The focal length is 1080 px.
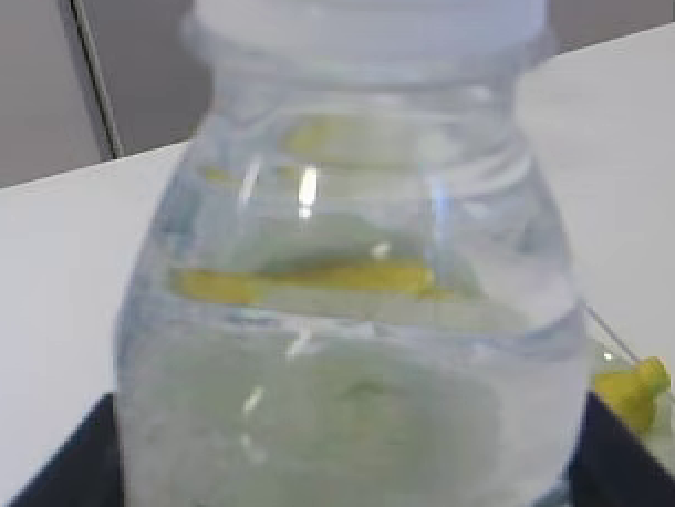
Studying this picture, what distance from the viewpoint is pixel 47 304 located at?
0.731 metres

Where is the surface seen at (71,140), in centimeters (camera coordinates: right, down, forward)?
(-36.6, -15.6, 149.9)

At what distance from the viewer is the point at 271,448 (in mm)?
89

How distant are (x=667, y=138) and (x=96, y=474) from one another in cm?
75.4

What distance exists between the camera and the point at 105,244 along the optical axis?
782 millimetres

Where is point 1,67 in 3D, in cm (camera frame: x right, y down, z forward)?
(-44.2, -24.5, 142.6)

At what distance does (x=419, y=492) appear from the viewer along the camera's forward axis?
3.54 inches

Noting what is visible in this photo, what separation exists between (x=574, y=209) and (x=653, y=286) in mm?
99

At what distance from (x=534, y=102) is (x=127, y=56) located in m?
0.742

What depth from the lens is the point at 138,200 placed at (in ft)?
2.726

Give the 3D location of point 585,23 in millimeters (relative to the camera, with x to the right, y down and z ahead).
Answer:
(365, -339, 1576)

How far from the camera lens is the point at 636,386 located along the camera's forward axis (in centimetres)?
47.3

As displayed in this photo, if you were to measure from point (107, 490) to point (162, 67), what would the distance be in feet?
4.644

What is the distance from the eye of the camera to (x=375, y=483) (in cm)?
8.9

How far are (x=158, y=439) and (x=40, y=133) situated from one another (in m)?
1.458

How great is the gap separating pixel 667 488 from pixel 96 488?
1.92 inches

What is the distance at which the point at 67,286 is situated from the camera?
2.446ft

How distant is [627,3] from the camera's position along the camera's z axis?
1565 millimetres
